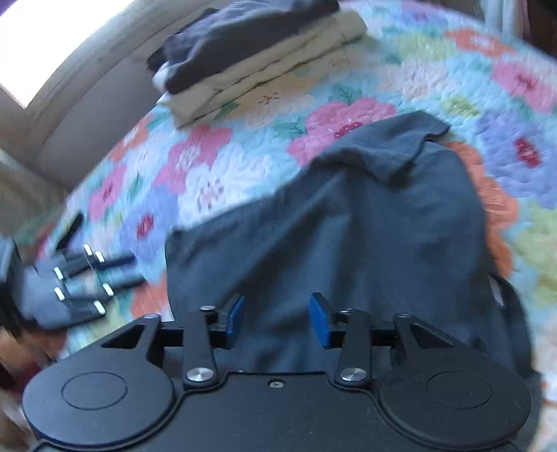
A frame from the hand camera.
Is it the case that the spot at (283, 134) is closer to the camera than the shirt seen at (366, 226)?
nope
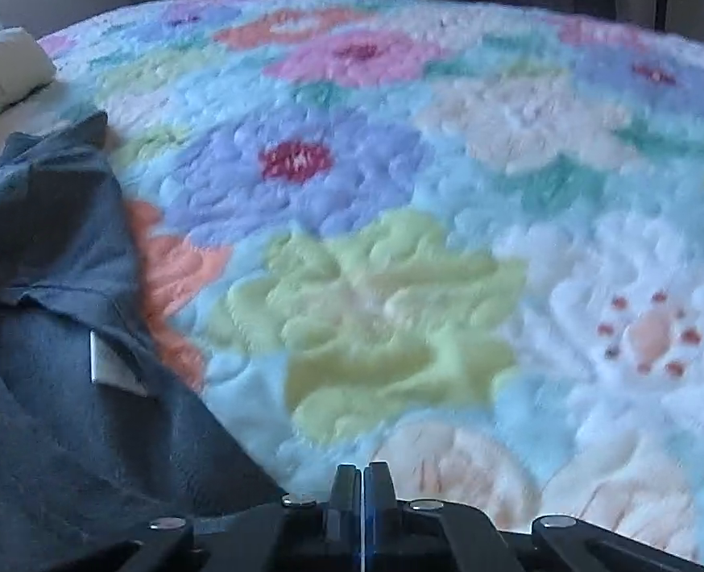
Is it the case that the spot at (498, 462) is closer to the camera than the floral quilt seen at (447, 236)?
yep
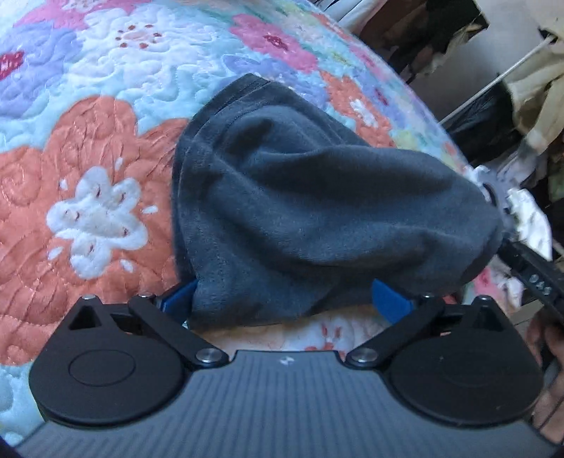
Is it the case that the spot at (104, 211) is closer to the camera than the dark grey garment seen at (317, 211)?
yep
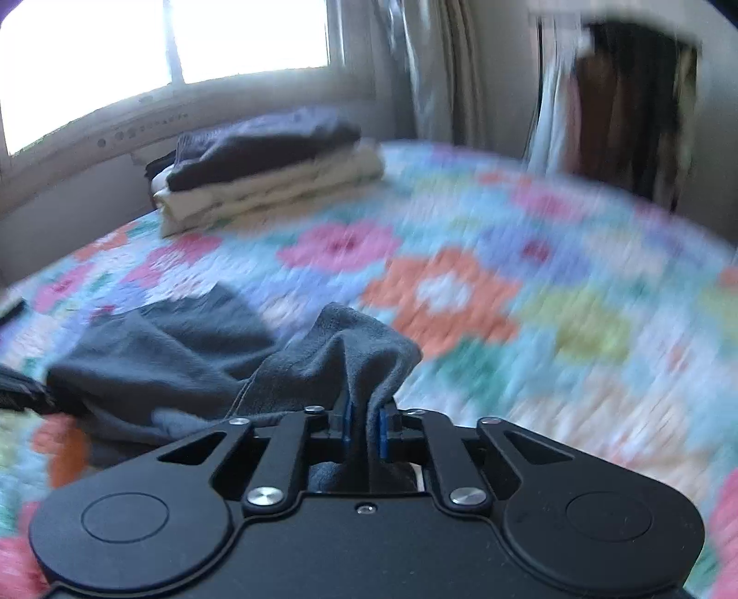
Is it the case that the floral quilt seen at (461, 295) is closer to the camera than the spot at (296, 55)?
yep
